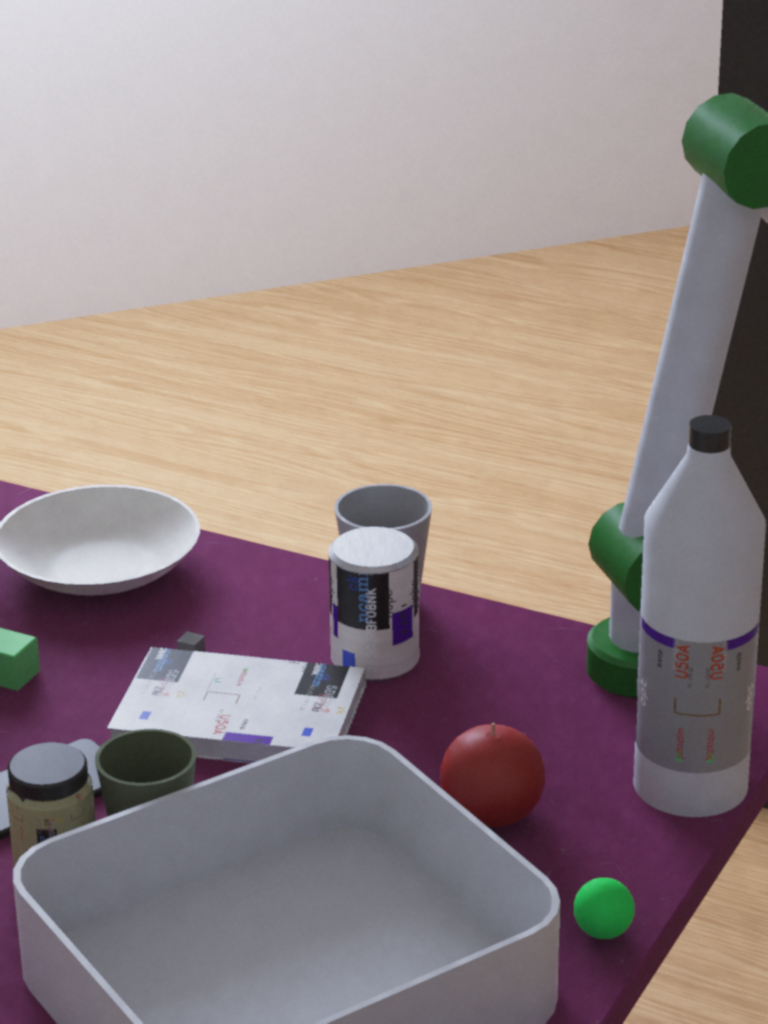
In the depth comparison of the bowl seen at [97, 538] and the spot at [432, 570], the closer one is the bowl seen at [97, 538].
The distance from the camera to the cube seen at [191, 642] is 2.10 m.
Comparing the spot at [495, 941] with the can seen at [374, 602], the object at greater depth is the can seen at [374, 602].
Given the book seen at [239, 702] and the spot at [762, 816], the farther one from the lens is the spot at [762, 816].
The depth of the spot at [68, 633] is 2.15 m.
